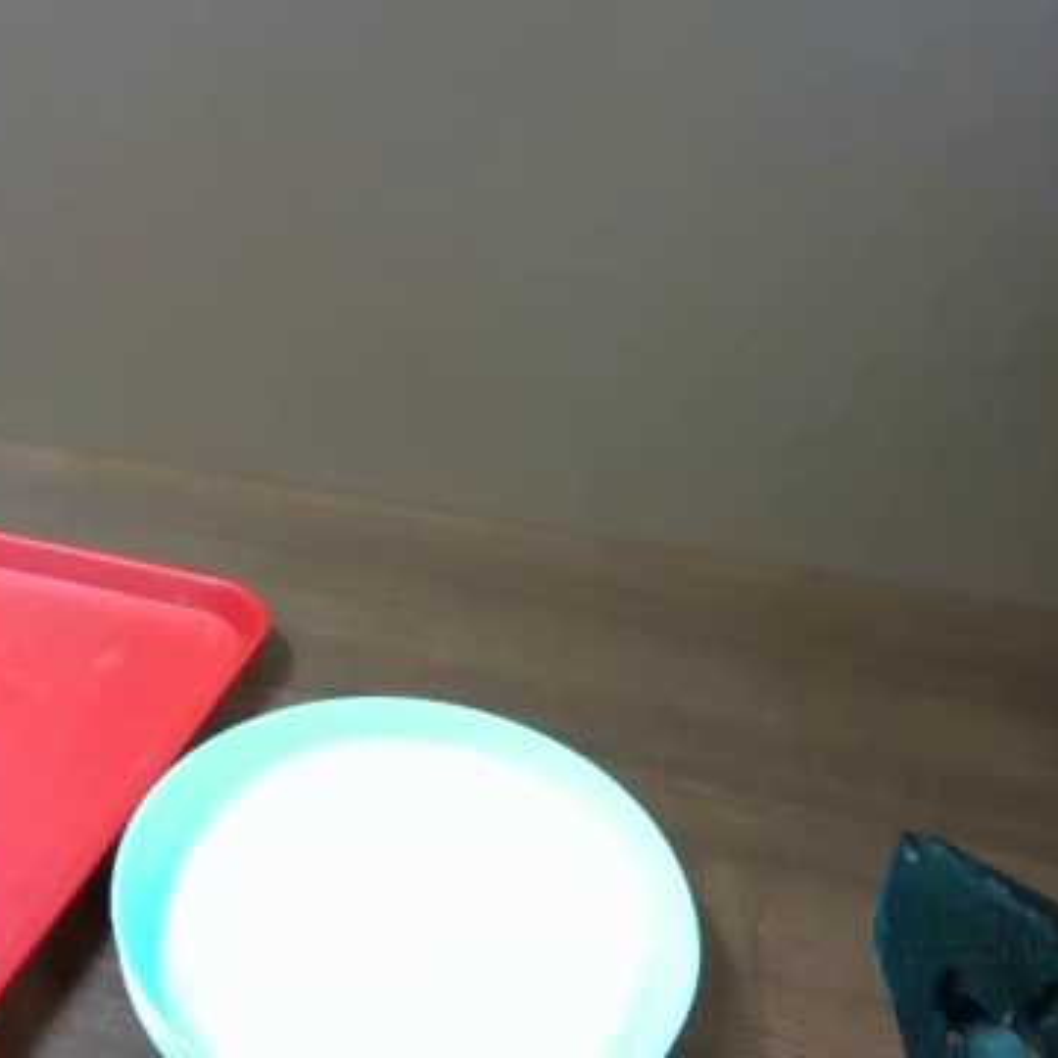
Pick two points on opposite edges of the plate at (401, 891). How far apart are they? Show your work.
True size ≈ 18.8 cm
Edge pixels: (113, 877), (683, 877)
Size in the image = 683 − 113 = 570 px
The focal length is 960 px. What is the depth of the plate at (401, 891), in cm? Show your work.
Depth = focal length × true size ÷ size in the image = 960 × 18.8 ÷ 570 = 31.7 cm
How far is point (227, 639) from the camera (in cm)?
46.7
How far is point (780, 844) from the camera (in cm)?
37.3
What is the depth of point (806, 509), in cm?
58.9
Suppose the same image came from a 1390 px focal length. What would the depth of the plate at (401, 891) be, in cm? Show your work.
Depth = focal length × true size ÷ size in the image = 1390 × 18.8 ÷ 570 = 45.8 cm
